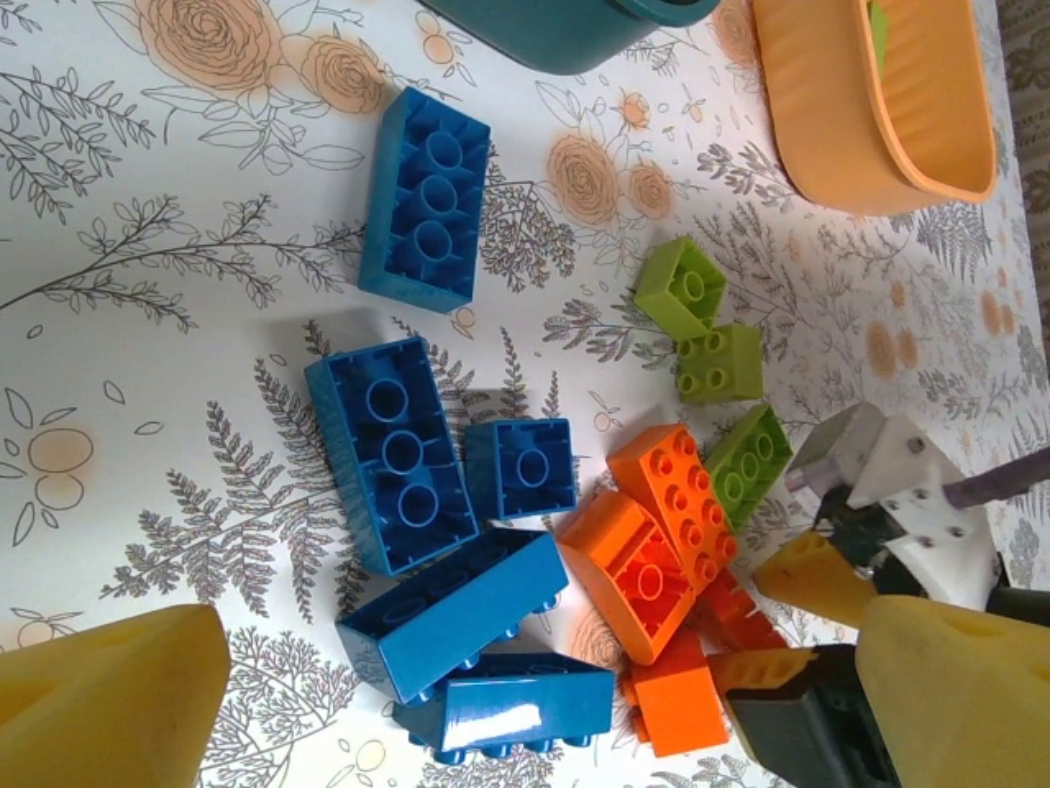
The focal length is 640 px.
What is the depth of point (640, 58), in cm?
30.8
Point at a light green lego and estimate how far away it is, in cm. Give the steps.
Position in the image: (680, 288)
Endpoints: (649, 259), (712, 319)
Apparent size = √((712 − 649)² + (319 − 259)²) = 87 px
True size ≈ 3.8 cm
Distance from the camera = focal length × true size / apparent size = 640 × 3.8 / 87 = 28.0 cm
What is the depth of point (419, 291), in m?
0.20
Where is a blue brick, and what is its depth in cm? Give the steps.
Position in the image: (429, 627)
Endpoints: (359, 674), (557, 554)
Apparent size = √((557 − 359)² + (674 − 554)²) = 232 px
True size ≈ 6.7 cm
Distance from the camera = focal length × true size / apparent size = 640 × 6.7 / 232 = 18.5 cm
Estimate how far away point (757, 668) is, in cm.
24.1
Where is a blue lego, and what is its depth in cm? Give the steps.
Position in the image: (432, 151)
Endpoints: (413, 303), (440, 102)
Apparent size = √((440 − 413)² + (303 − 102)²) = 203 px
True size ≈ 6.8 cm
Distance from the camera = focal length × true size / apparent size = 640 × 6.8 / 203 = 21.4 cm
